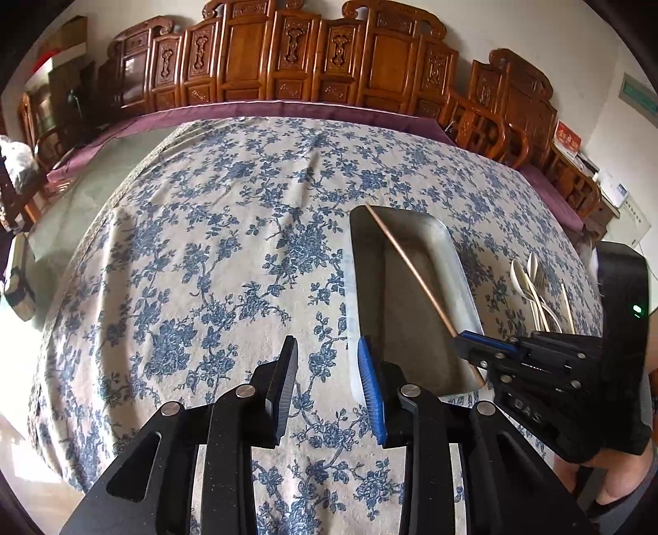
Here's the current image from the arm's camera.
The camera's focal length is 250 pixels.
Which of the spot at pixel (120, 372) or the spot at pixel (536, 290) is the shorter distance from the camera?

The spot at pixel (120, 372).

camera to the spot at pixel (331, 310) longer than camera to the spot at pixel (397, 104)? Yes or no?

No.

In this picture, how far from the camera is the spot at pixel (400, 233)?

0.309 m.

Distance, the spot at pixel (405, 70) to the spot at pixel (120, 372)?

1.446 m.

